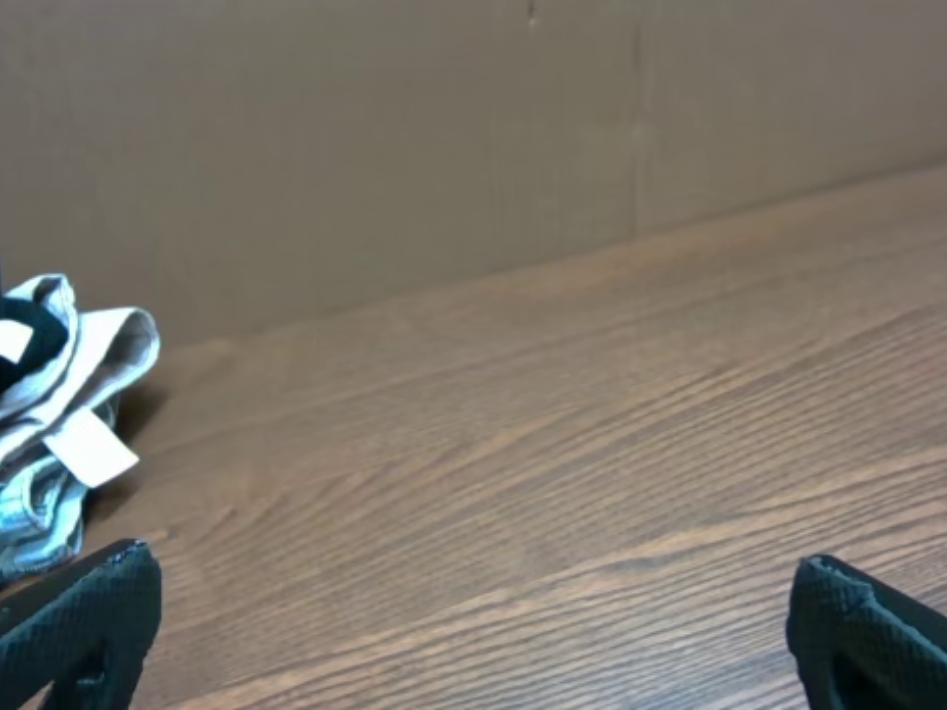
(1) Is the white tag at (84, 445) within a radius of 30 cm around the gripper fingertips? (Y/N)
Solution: N.
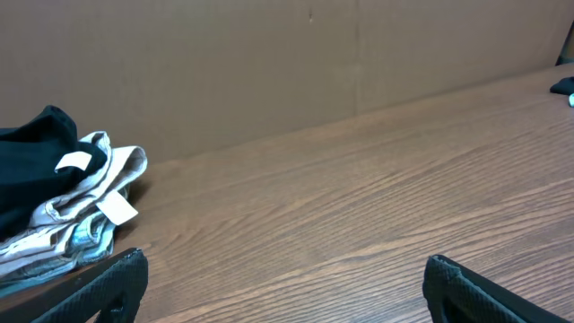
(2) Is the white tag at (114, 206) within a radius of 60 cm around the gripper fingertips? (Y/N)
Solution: Y.
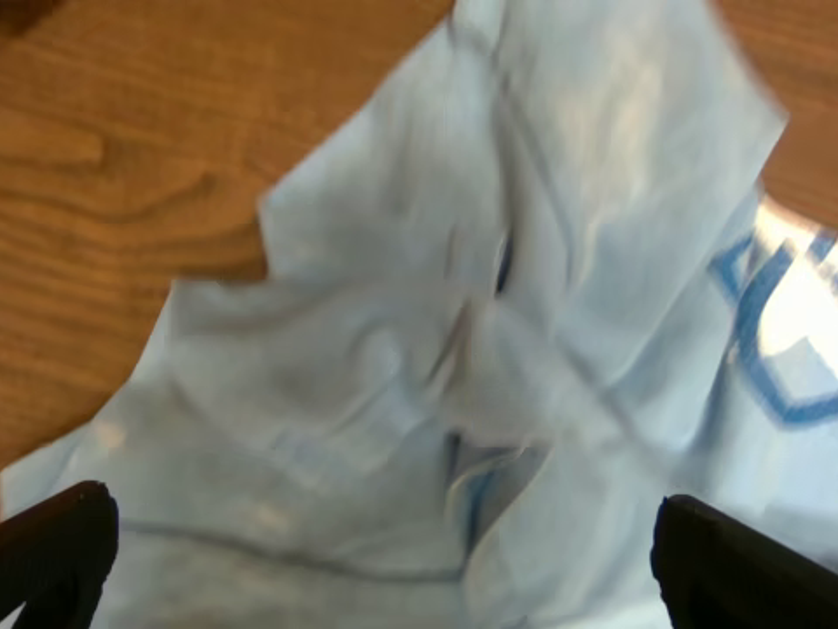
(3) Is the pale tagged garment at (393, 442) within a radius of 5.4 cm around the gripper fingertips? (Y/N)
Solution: N.
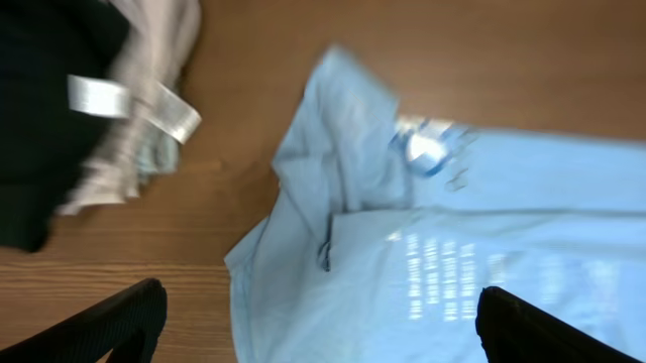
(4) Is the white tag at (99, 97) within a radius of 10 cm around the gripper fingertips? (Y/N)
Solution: N.
